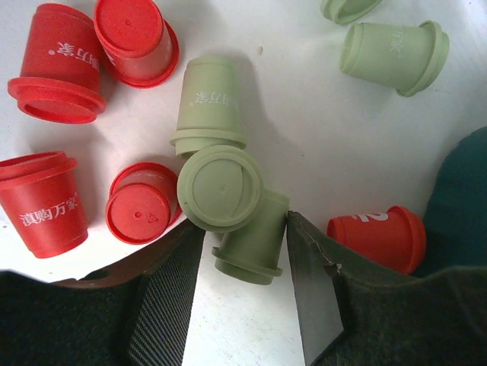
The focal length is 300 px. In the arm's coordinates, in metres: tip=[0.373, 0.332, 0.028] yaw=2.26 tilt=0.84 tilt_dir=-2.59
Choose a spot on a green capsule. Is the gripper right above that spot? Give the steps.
Green capsule: pixel (251, 241)
Going straight down, the gripper lands at: (234, 221)
Offset right in the image ≈ 0.006 m
Offset up in the image ≈ -0.006 m
Image right, in the arm's axes = (cos(yaw), sin(yaw)) = (cos(2.26), sin(2.26)) = (-0.636, 0.772)
Image up, in the arm's axes = (-sin(yaw), cos(yaw)) = (-0.772, -0.636)
Move = offset right · image right + offset up · image up = 0.006 · (-0.636, 0.772) + (-0.006) · (-0.772, -0.636) = (0.001, 0.008) m
Target = tip + move = (0.373, 0.332) + (0.001, 0.008) = (0.374, 0.340) m
Length of the move = √(0.001² + 0.008²) = 0.008 m
Lined up (within 0.02 m)? 0.008 < 0.02, so yes
